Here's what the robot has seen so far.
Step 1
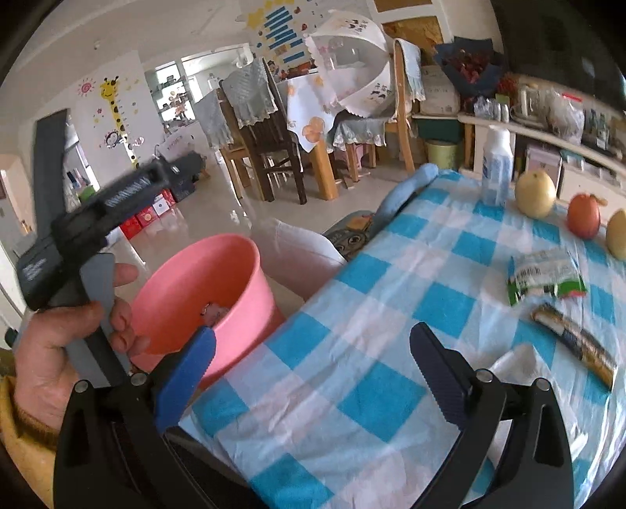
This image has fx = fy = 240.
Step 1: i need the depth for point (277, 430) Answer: 17 cm
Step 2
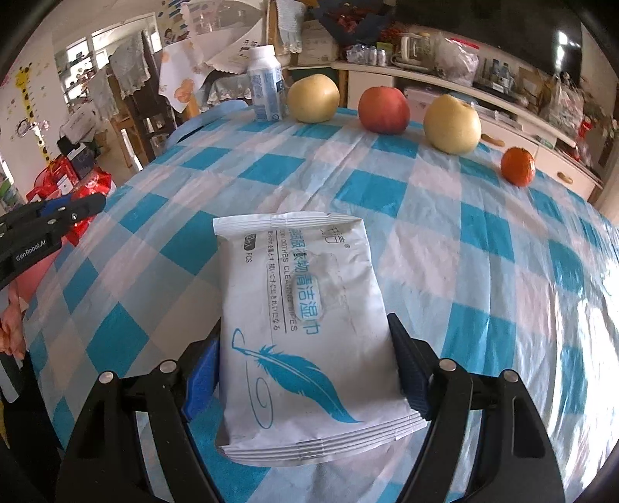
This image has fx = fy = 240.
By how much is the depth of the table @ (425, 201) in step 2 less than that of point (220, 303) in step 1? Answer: 22 cm
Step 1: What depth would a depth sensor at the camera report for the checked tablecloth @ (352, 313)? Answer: 25 cm
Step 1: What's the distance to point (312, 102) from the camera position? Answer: 108 cm
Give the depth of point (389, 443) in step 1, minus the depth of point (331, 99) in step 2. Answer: -15 cm
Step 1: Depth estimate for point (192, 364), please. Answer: 8 cm
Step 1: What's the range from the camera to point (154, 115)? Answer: 225 cm
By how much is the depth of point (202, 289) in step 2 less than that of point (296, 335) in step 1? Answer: 9 cm
